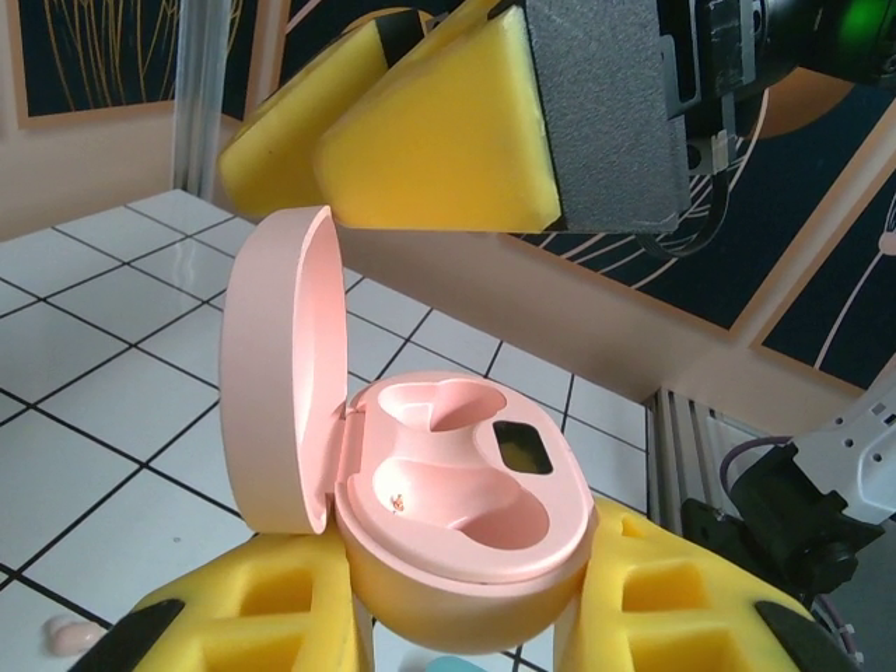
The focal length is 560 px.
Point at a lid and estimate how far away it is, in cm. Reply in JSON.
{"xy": [284, 353], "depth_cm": 6.7}
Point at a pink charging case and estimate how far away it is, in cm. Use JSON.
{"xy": [468, 546], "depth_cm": 7.0}
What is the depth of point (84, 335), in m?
0.488
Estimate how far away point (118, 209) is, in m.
0.671
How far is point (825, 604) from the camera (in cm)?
49.7
